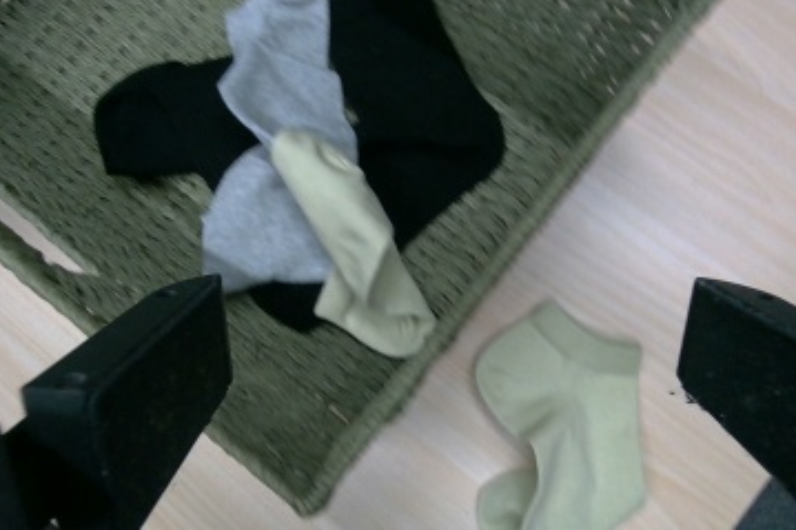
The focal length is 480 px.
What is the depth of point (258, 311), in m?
0.30
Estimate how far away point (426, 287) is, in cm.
29.2
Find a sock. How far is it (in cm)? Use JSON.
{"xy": [557, 373], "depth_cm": 28.5}
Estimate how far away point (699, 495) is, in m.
0.27
